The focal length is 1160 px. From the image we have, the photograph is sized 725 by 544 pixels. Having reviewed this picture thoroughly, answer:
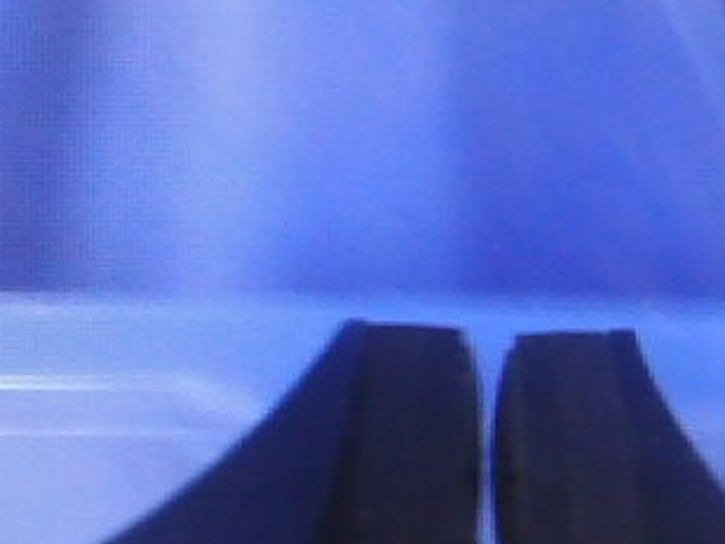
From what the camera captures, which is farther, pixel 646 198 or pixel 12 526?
pixel 646 198

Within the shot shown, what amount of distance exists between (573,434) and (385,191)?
1.124 ft

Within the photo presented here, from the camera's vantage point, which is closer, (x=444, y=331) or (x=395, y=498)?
(x=395, y=498)

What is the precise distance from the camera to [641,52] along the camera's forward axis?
0.499m

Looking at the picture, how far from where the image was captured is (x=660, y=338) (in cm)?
20.8

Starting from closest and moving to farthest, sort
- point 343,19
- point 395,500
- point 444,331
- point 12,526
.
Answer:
point 395,500, point 444,331, point 12,526, point 343,19

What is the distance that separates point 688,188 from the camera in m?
0.454

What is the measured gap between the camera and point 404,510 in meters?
0.090

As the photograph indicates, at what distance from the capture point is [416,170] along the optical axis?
0.444 meters

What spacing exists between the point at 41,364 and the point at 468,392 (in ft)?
0.351

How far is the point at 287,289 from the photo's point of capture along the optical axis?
1.335 feet

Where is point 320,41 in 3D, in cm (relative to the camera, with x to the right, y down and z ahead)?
(-1.8, -9.7, 48.0)

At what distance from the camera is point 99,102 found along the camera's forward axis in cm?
44.7

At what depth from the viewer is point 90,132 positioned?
43.8cm

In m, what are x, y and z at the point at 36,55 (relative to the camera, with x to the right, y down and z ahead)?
(-0.127, -0.085, 0.458)

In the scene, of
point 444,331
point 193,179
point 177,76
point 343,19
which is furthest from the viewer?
point 343,19

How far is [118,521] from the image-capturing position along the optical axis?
267 millimetres

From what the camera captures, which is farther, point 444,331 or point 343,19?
point 343,19

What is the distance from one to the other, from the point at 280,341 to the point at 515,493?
0.112 m

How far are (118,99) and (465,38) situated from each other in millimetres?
148

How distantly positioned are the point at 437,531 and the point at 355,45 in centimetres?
41.0

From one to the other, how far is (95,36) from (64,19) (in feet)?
0.050

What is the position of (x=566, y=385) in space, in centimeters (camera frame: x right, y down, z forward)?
(1.8, 1.0, 10.4)
